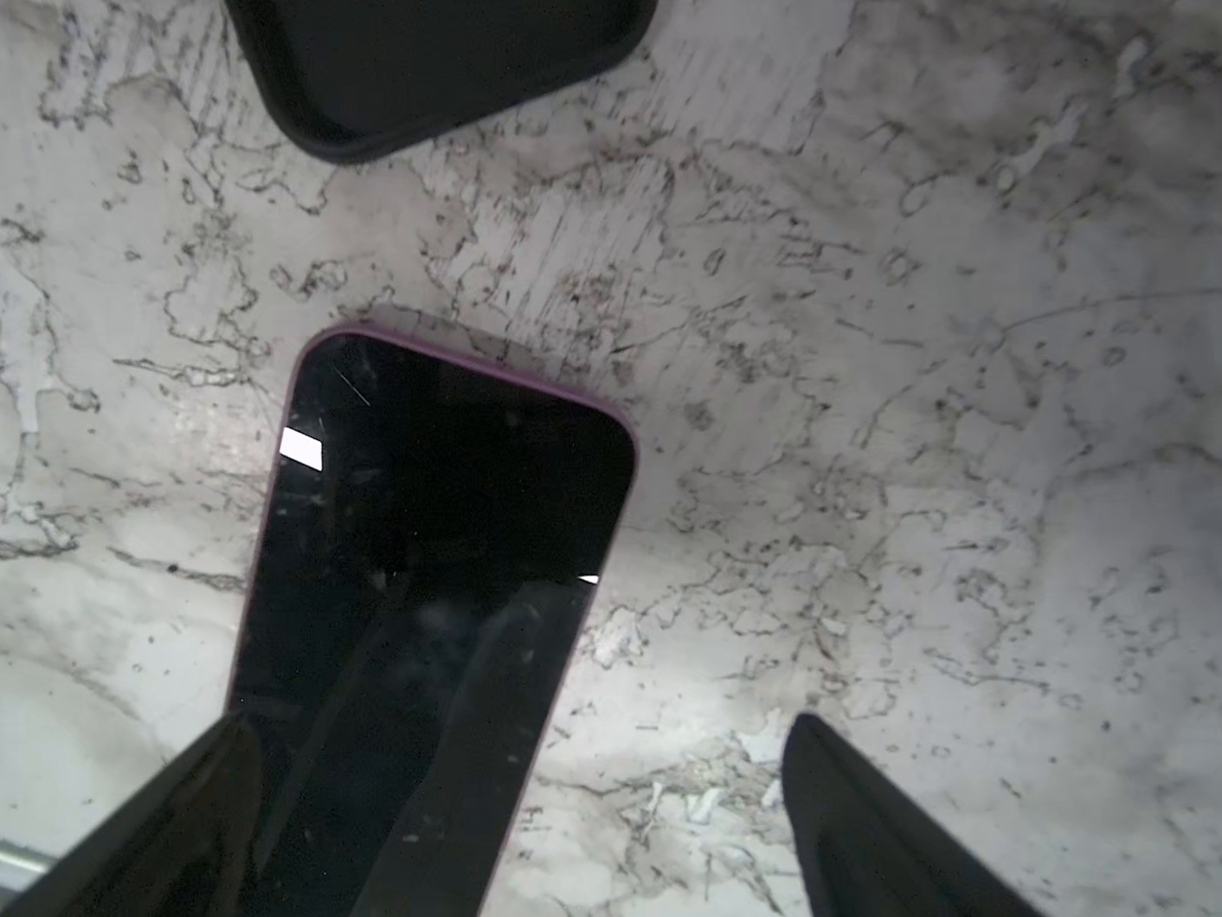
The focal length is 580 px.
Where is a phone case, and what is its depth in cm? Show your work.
Position in the image: (436, 9)
Endpoints: (240, 42), (639, 42)
Apparent span = 639 - 240 = 399 px
True span: about 7.1 cm
Depth = focal length * true span / apparent span = 580 * 7.1 / 399 = 10.3 cm
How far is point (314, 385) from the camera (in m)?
0.115
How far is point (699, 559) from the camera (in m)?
0.137
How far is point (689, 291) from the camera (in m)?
0.123
